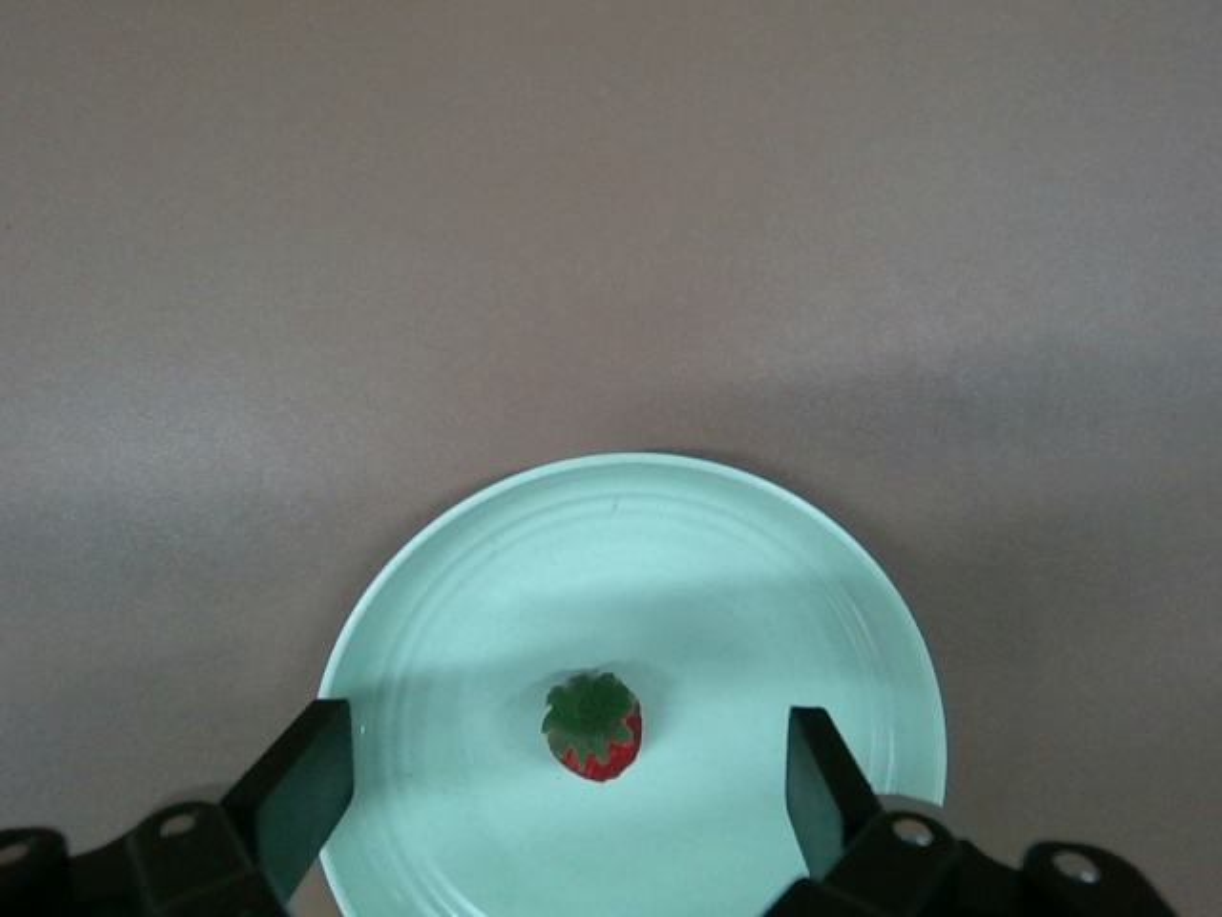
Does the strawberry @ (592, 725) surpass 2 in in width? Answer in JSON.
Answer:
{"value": false}
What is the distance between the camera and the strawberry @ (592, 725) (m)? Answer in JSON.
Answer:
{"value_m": 0.225}
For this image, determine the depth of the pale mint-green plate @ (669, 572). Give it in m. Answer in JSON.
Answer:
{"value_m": 0.248}
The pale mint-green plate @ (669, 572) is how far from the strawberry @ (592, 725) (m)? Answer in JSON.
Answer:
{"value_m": 0.055}
